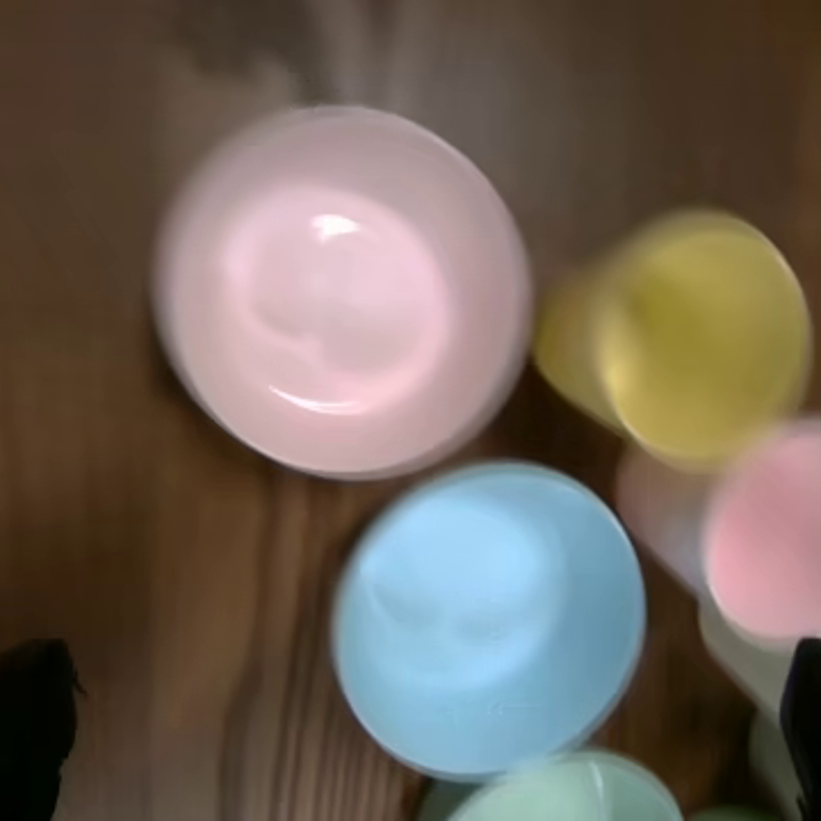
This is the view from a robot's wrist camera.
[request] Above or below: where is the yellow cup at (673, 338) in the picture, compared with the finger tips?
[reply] Above
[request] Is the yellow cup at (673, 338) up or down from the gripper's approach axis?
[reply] down
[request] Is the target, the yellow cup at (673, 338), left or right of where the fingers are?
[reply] right
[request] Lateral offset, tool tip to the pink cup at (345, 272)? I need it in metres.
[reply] left by 0.034
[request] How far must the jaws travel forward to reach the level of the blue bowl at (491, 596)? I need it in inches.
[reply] 7.1
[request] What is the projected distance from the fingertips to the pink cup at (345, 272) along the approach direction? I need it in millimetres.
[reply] 213
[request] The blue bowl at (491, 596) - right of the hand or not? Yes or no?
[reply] Yes
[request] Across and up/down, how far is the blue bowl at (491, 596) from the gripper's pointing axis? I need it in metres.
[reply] right by 0.025 and down by 0.139
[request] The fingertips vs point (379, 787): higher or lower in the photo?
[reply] Higher
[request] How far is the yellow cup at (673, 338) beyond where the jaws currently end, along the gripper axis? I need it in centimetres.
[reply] 18.8
